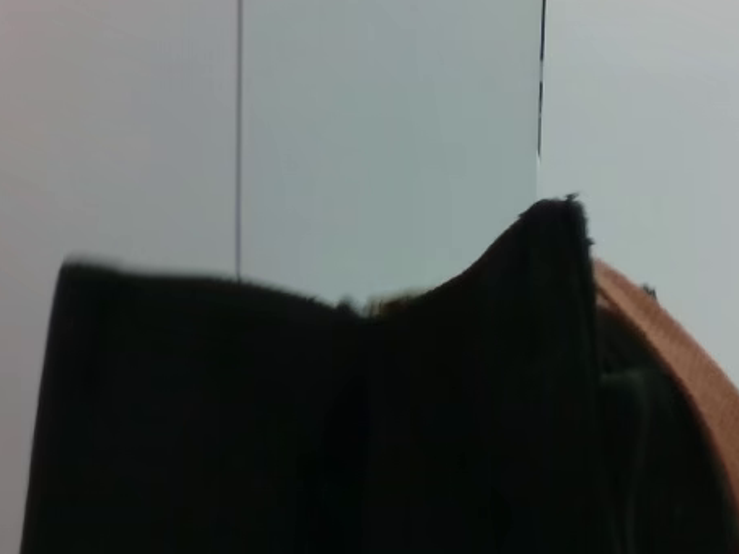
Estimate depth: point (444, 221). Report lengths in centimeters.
82.0
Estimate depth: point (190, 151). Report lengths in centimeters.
57.7
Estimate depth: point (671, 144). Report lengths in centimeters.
87.9
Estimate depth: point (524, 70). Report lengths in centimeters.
91.2
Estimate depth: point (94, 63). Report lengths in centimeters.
51.5
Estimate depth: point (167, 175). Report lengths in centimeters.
56.3
